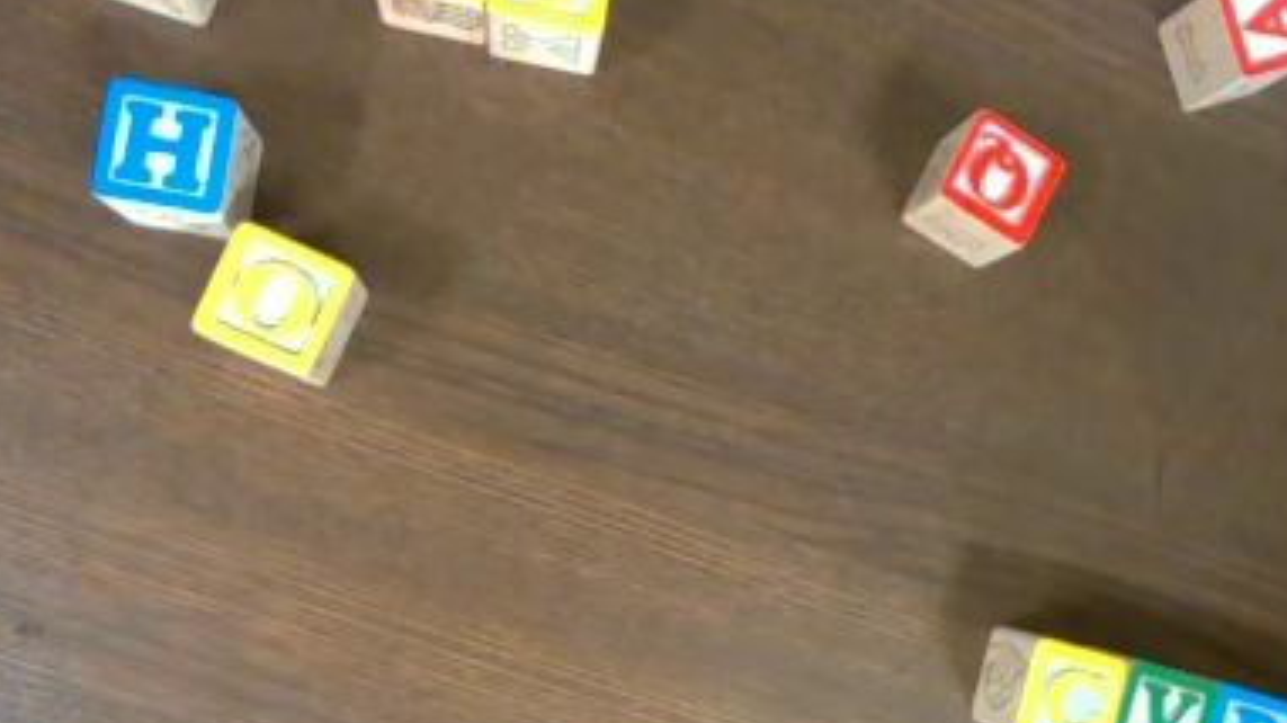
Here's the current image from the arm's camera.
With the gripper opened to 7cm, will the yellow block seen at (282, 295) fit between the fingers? yes
